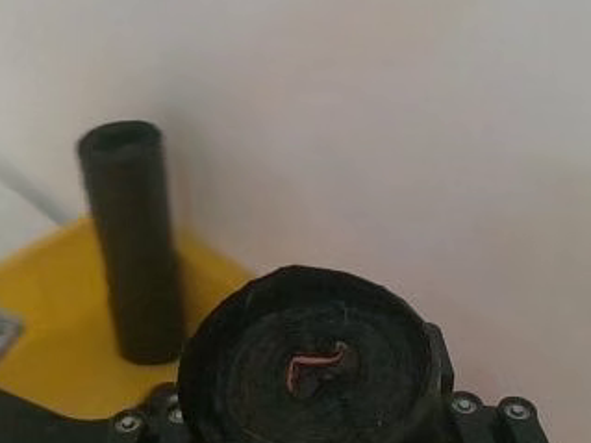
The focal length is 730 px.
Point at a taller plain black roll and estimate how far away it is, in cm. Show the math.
Pixel: (123, 162)
Edges: (102, 247), (170, 238)
Size in the image = √((170 − 102)² + (247 − 238)²) = 69 px
True size ≈ 3.8 cm
Distance = focal length × true size / size in the image = 730 × 3.8 / 69 = 40.2 cm
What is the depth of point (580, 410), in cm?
30.5
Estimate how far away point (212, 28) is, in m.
0.366
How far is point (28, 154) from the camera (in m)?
0.608
